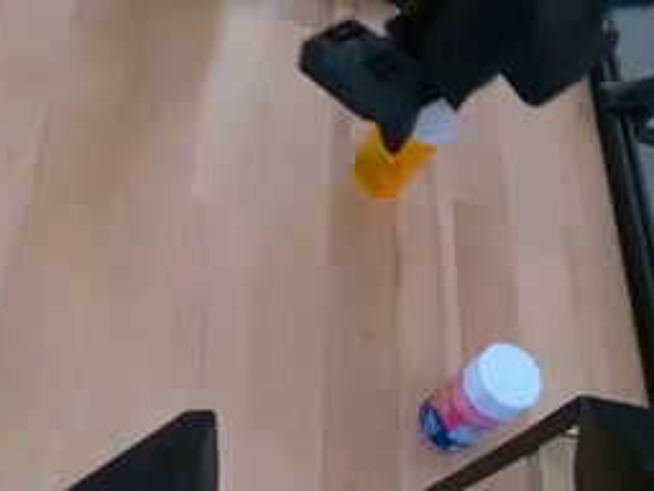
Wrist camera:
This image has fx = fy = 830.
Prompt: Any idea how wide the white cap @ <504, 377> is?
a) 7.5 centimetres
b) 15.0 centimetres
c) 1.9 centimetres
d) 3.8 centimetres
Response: d) 3.8 centimetres

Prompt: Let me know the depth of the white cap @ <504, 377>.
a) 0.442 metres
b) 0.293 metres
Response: a) 0.442 metres

